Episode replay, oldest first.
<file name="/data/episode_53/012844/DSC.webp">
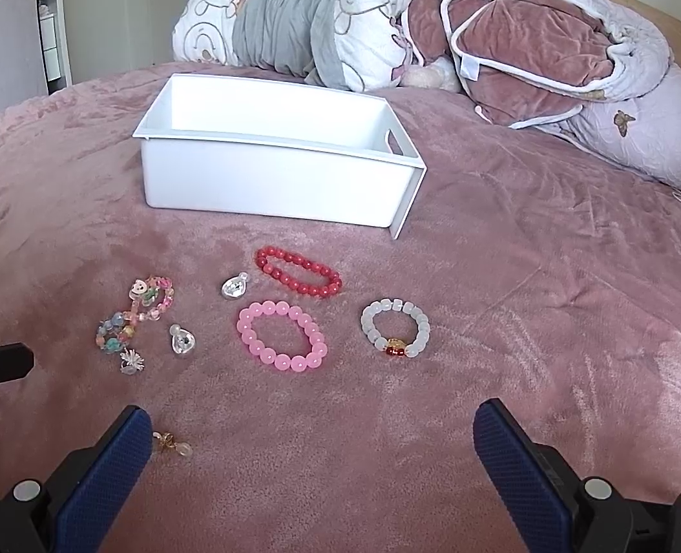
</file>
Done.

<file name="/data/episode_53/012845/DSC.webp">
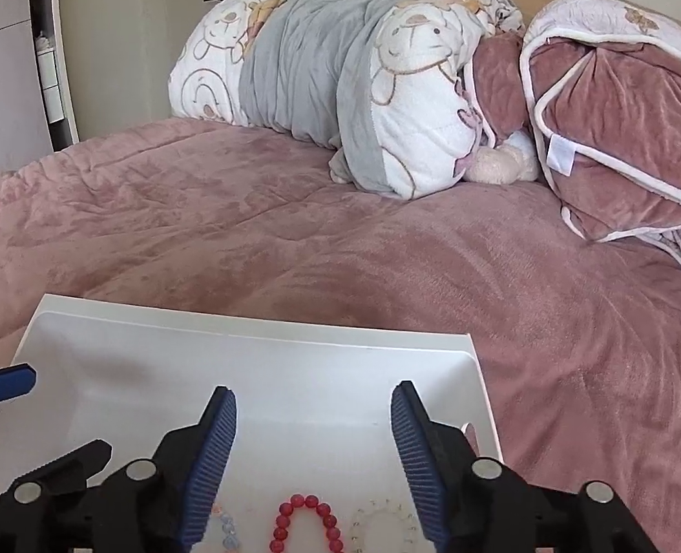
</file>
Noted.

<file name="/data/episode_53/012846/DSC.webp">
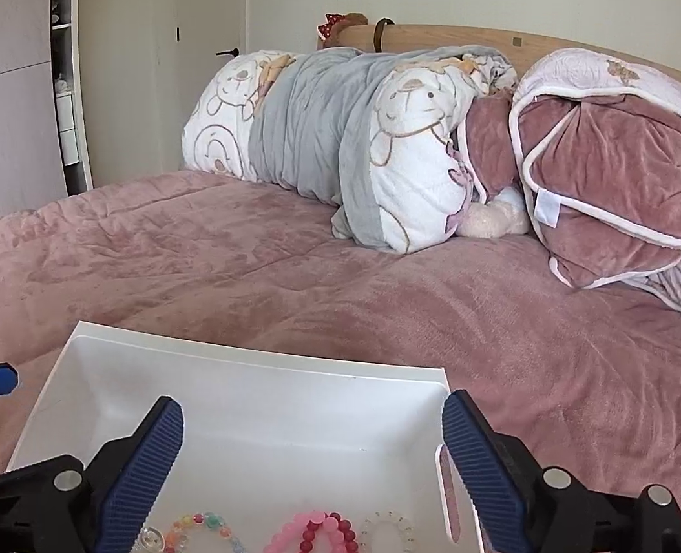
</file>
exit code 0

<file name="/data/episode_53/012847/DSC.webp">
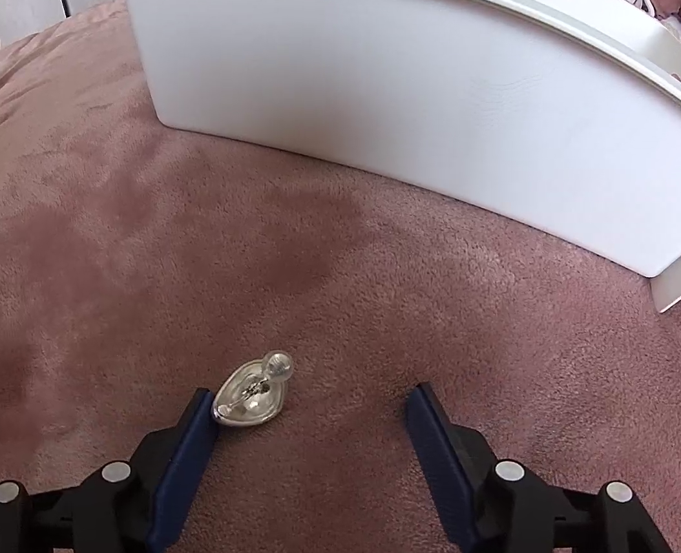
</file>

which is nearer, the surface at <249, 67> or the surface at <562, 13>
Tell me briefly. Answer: The surface at <562, 13>.
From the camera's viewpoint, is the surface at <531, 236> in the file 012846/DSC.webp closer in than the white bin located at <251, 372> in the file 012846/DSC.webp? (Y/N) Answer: N
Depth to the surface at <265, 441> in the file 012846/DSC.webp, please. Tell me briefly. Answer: Roughly 32.0 cm.
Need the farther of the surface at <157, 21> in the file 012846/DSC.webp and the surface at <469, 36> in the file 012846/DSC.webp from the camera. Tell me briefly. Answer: Looks like the surface at <157, 21> in the file 012846/DSC.webp.
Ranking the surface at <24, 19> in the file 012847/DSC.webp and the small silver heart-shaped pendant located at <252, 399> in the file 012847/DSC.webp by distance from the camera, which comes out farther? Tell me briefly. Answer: Farther: the surface at <24, 19> in the file 012847/DSC.webp
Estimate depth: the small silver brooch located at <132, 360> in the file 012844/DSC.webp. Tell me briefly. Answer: Maybe 26.8 cm.
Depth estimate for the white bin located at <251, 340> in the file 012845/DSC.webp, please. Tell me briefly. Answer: About 22.6 cm.
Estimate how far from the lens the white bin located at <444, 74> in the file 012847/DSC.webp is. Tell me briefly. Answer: Maybe 12.1 cm.
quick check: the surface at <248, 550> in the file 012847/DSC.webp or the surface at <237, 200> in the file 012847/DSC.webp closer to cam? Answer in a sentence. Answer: The surface at <248, 550> in the file 012847/DSC.webp is nearer.
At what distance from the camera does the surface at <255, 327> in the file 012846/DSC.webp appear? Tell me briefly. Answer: Estimated at 47.6 cm.
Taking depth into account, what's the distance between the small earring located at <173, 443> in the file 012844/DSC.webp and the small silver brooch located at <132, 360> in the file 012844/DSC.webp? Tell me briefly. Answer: Approximately 8.0 cm.
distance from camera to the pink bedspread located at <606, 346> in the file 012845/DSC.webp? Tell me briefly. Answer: Close to 41.4 cm.
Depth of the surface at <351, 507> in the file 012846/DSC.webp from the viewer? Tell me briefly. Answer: Around 28.6 cm.
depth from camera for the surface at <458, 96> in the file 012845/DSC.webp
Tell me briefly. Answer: Depth: 53.4 cm.
